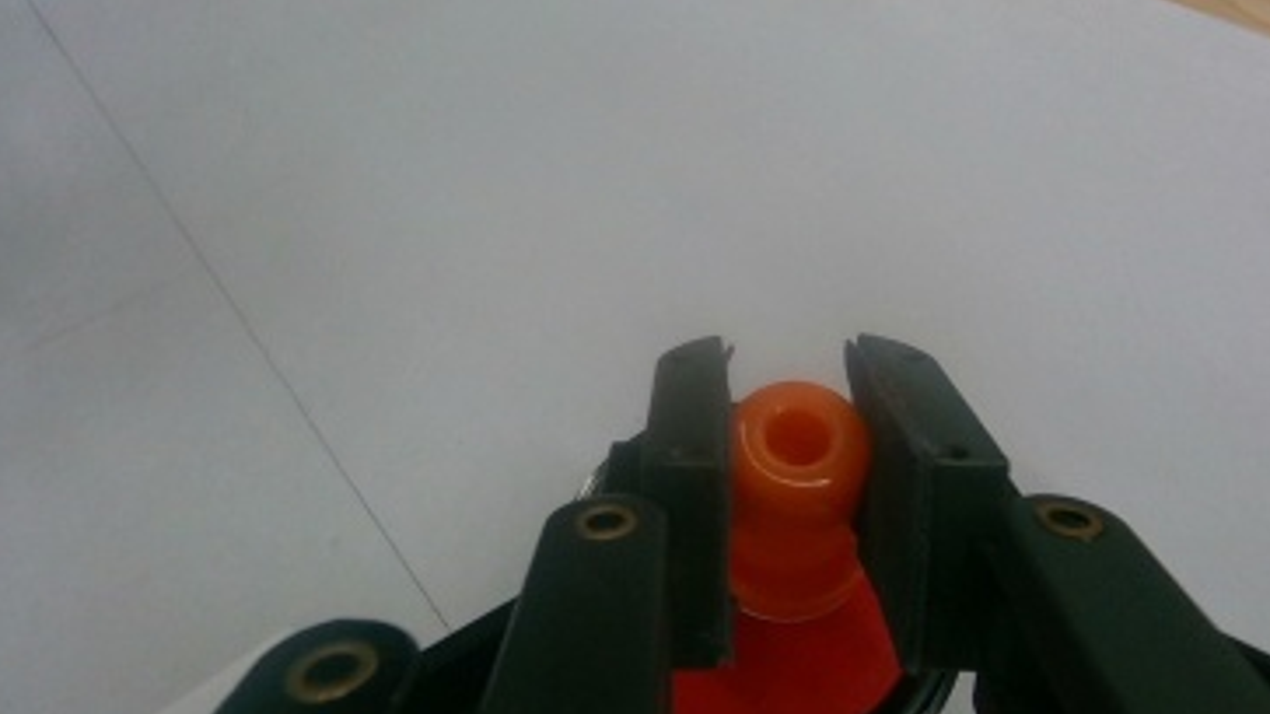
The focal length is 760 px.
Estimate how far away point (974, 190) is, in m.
0.20
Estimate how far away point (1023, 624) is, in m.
0.06
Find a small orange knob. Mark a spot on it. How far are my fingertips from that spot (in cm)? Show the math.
Where the fingertips would meet: pixel (783, 403), depth ≈ 11.2 cm
Small orange knob: pixel (799, 428), depth ≈ 9.5 cm
Forward = object depth − fingertip depth = 9.5 − 11.2 = -1.7 cm
Right of the fingertips ≈ 0.1 cm
Down from the fingertips ≈ 0.2 cm
Distance = √(forward² + right² + down²) = √((-1.7)² + 0.1² + 0.2²) = 1.7 cm
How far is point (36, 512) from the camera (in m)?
0.15
